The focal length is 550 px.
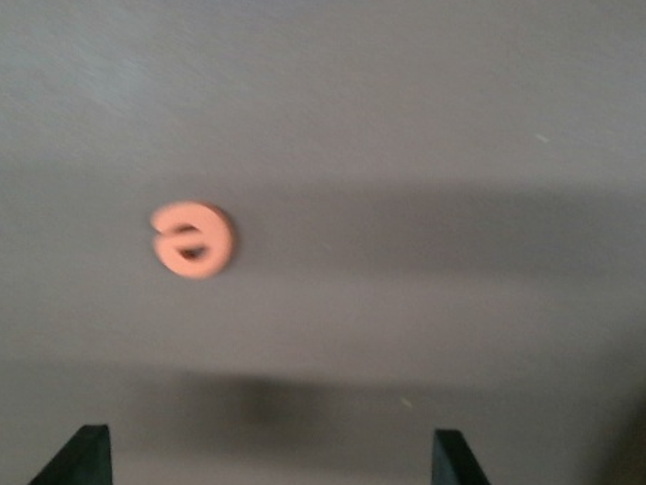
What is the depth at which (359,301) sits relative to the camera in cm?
19.6

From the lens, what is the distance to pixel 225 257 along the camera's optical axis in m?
0.188

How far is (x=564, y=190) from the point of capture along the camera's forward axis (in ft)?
0.619

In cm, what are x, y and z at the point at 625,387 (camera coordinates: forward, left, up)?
(20.0, -11.0, -5.3)

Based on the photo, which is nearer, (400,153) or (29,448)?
(400,153)

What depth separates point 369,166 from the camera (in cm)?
18.8

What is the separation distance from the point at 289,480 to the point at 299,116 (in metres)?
0.135

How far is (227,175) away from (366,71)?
59 millimetres

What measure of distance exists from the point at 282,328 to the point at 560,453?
0.114 m

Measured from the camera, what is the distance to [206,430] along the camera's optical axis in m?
0.206

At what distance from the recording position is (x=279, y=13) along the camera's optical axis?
0.591 ft

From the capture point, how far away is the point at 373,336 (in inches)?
7.82

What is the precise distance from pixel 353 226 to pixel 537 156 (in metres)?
0.067

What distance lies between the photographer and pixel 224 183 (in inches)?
7.48

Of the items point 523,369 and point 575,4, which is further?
point 523,369

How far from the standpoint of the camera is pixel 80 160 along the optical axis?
0.621 ft

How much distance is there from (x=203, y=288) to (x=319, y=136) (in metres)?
0.068

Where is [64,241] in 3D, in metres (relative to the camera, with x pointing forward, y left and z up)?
(0.194, 0.093, 0.000)

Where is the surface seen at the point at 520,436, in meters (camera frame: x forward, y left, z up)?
(0.204, -0.073, -0.072)

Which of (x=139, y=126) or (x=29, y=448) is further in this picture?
(x=29, y=448)
